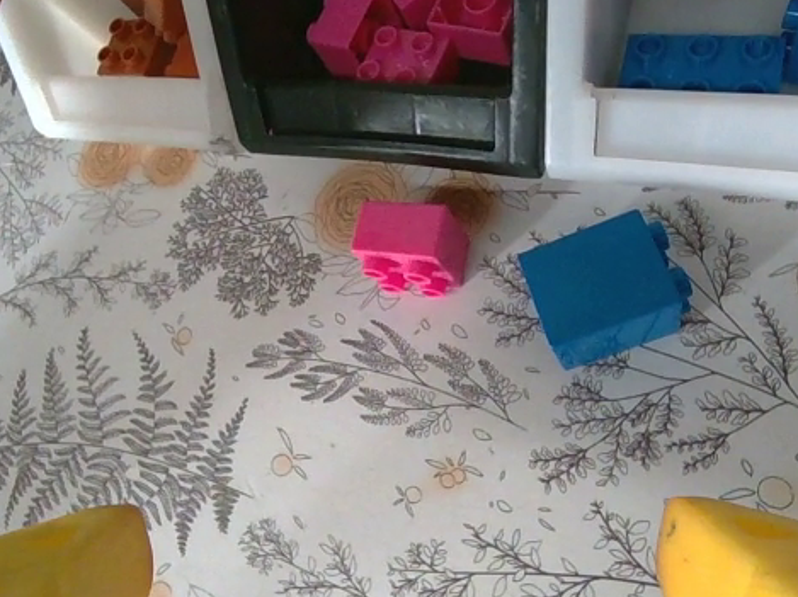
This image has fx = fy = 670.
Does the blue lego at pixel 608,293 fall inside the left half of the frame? no
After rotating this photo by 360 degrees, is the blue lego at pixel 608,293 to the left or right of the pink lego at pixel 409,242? right
